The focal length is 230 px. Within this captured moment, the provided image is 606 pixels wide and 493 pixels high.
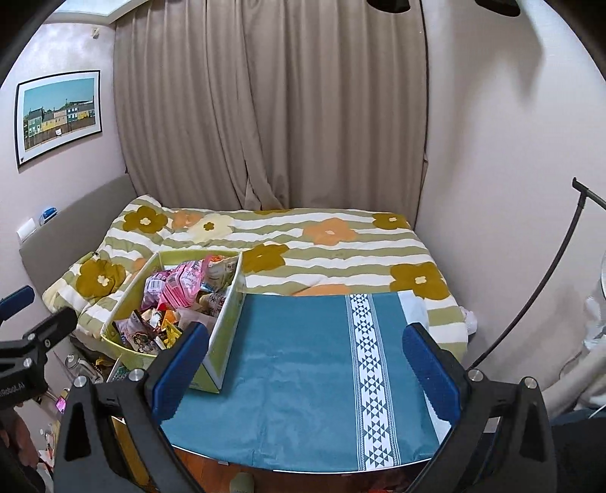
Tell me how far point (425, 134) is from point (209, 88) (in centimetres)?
142.8

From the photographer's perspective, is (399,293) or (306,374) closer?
(306,374)

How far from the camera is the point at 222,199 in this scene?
162.3 centimetres

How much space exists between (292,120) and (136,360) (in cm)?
150.1

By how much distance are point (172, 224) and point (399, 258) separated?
4.425 feet

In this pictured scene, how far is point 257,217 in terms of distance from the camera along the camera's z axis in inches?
55.25

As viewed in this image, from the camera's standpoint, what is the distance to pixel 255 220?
137.6cm

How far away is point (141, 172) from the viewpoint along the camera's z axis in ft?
4.577

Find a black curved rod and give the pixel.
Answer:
(545,279)

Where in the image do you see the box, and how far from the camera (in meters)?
[223,341], 0.408 meters

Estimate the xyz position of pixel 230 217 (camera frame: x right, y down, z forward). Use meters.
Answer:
(-0.452, -0.256, 1.393)

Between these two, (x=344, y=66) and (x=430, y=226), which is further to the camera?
(x=430, y=226)

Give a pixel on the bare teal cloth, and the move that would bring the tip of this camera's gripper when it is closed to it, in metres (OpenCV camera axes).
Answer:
(303,364), offset (0.001, 0.180, 0.312)

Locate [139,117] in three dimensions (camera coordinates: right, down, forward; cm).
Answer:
(-120.4, -103.8, 115.2)

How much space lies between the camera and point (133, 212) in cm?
122.0

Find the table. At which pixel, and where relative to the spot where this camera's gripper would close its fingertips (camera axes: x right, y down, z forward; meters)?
[290,379], offset (-0.025, 0.200, 0.283)

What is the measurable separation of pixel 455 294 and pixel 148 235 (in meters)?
1.754

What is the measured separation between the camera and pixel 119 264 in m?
0.934

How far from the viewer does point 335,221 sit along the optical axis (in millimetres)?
1348

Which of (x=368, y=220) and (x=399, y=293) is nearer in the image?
(x=399, y=293)

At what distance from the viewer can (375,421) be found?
32.8cm
